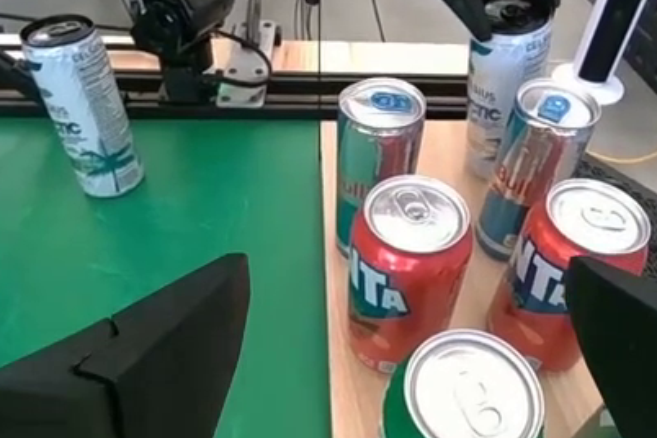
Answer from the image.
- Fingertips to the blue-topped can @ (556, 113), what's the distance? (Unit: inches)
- Approx. 9.8 in.
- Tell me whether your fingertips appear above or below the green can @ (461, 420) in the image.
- Above.
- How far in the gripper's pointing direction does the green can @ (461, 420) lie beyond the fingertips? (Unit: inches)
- Approx. 2.3 in.
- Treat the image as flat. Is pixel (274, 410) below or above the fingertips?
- Below.
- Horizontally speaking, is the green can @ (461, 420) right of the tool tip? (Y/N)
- Y.
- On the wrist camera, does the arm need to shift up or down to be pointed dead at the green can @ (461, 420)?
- Down.
